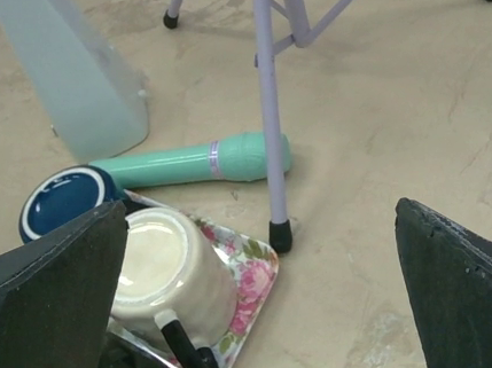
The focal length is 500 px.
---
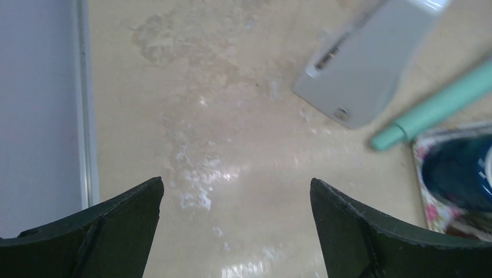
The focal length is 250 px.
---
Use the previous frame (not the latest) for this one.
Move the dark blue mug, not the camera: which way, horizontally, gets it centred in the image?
right
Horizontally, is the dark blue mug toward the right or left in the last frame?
right
